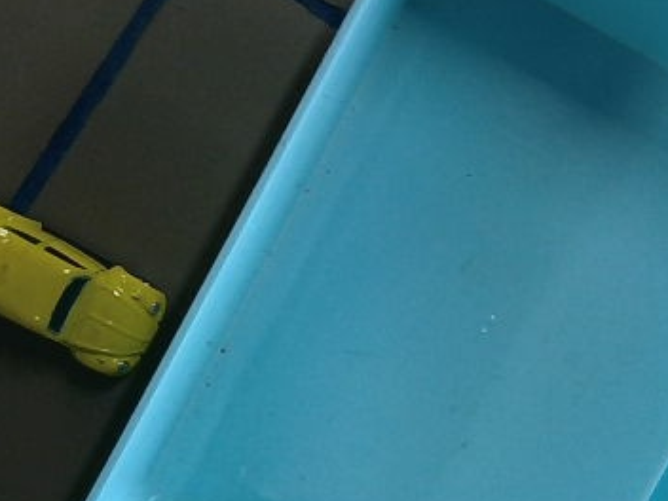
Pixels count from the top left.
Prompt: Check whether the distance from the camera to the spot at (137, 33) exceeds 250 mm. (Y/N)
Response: Y.

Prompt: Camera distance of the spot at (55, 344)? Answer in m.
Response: About 0.427 m.

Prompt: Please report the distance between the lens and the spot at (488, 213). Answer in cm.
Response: About 43.1 cm.

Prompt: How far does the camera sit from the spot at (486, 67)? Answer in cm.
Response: About 43.2 cm.

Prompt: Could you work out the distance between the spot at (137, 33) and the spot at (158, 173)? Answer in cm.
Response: About 6.8 cm.

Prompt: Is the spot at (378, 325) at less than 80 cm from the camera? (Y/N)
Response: Y.

